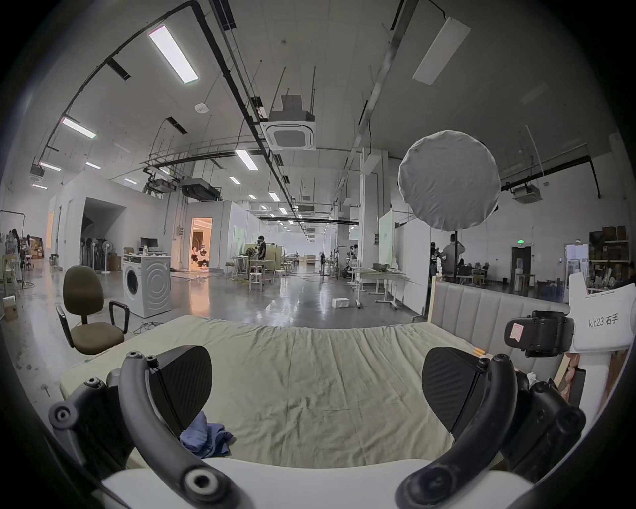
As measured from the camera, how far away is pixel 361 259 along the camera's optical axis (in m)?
6.42

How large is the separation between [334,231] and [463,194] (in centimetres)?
719.1

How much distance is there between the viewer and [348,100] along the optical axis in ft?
13.27

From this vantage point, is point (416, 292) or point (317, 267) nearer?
point (416, 292)

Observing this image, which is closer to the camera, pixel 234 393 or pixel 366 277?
pixel 234 393

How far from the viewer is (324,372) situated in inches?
28.55

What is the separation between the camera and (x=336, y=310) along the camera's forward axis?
342.1 cm

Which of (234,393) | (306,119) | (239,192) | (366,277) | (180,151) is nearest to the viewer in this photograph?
(234,393)

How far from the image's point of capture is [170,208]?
19.971ft

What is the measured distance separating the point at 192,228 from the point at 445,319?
863.7cm

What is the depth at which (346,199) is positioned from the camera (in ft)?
25.74

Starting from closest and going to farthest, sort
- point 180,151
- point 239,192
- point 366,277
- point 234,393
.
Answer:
1. point 234,393
2. point 366,277
3. point 180,151
4. point 239,192

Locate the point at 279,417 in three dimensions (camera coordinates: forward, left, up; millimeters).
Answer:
(437, 122, -504)

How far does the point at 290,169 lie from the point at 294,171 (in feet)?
0.83

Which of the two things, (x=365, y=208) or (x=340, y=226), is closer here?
(x=365, y=208)

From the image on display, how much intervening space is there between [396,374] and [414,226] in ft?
10.63

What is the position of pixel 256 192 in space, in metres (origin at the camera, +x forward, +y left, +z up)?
(8.187, 2.859, 2.926)

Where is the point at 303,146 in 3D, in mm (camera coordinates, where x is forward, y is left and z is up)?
(3560, 318, 2302)

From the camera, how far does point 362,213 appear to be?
656.1cm

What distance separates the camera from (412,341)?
3.317 ft

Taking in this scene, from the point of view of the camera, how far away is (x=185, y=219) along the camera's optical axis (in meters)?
6.81

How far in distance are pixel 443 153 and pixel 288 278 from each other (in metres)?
6.65

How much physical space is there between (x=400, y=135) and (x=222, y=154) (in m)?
5.72
